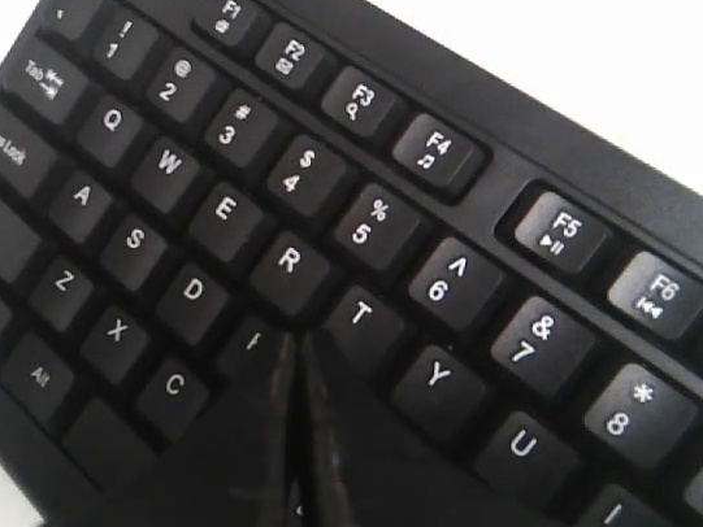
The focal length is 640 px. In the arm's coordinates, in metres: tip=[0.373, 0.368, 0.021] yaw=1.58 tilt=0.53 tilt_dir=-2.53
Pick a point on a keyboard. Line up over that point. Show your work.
Keyboard: at (213, 156)
Where the gripper would land: (316, 397)
Offset right in the image ≈ -0.027 m
Offset up in the image ≈ 0.052 m
Image right, in the arm's axes = (cos(yaw), sin(yaw)) = (cos(1.58), sin(1.58)) = (-0.009, 1.000)
Image up, in the arm's axes = (-sin(yaw), cos(yaw)) = (-1.000, -0.009)
Move = offset right × image right + offset up × image up = -0.027 × (-0.009, 1.000) + 0.052 × (-1.000, -0.009) = (-0.052, -0.027) m
New position = tip + move = (0.373, 0.368) + (-0.052, -0.027) = (0.321, 0.341) m
Distance to move = √((-0.052)² + (-0.027)²) = 0.059 m
Lined up already (within 0.02 m)? 0.059 ≥ 0.02, so no
